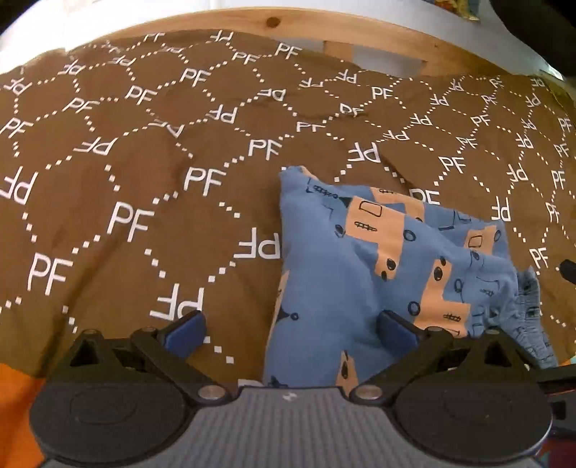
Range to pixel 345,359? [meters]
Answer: approx. 0.114 m
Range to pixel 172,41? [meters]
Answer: approx. 0.263 m
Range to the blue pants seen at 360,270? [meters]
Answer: approx. 0.142 m
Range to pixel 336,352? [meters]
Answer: approx. 0.115 m
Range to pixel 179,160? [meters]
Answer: approx. 0.197 m
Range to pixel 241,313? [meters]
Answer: approx. 0.156 m
